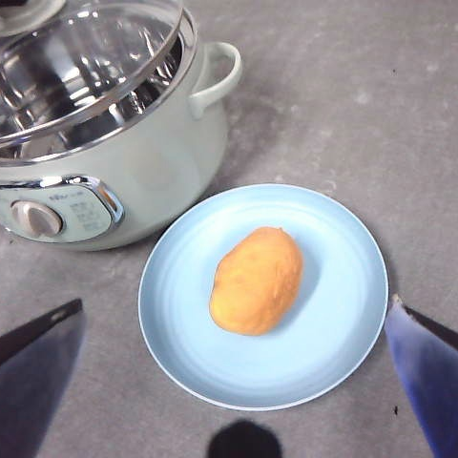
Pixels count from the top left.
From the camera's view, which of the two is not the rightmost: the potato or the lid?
the lid
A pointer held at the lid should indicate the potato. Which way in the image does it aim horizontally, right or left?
right
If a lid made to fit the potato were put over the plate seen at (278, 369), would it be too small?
yes
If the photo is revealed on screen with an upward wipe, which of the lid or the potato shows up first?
the potato
